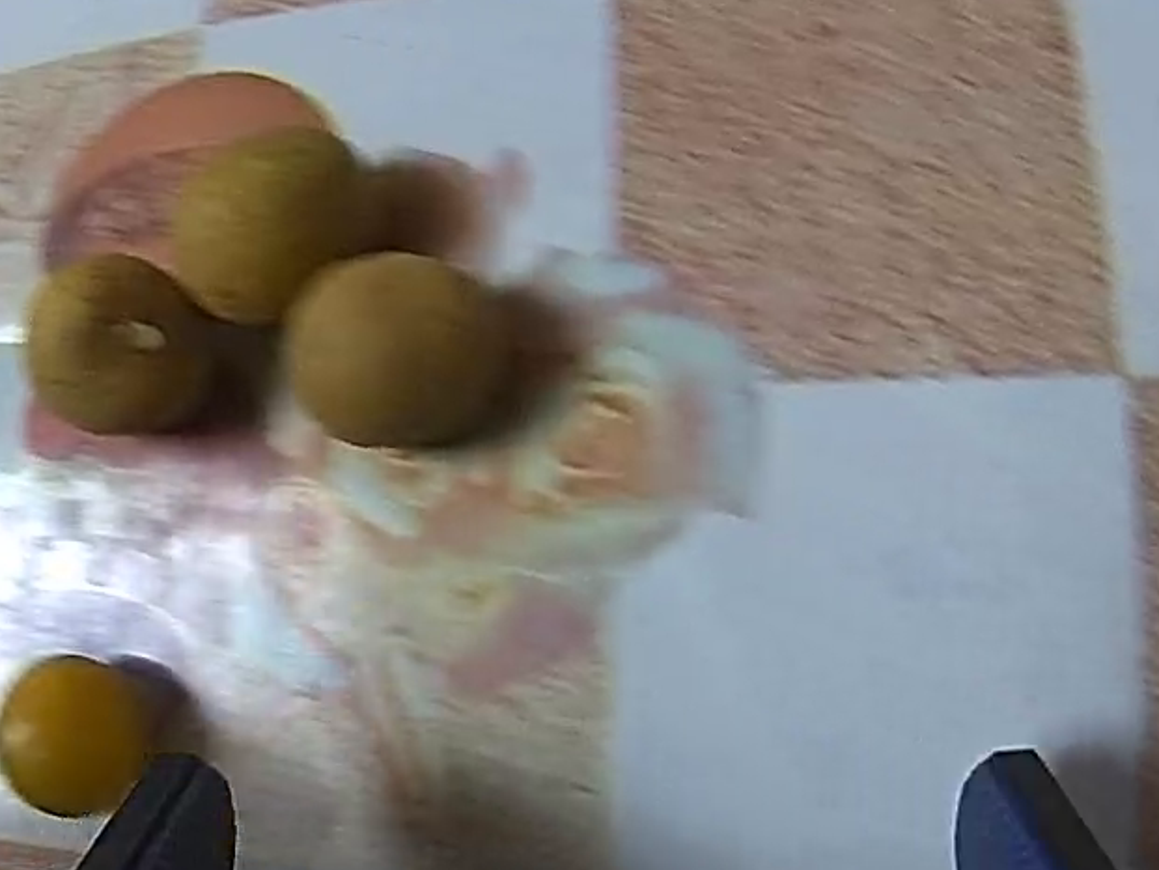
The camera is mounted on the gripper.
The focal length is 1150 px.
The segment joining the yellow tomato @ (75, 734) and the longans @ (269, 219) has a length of 7.0 centimeters.
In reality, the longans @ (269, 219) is 2.8 centimeters wide.
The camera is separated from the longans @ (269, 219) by 13.6 centimeters.
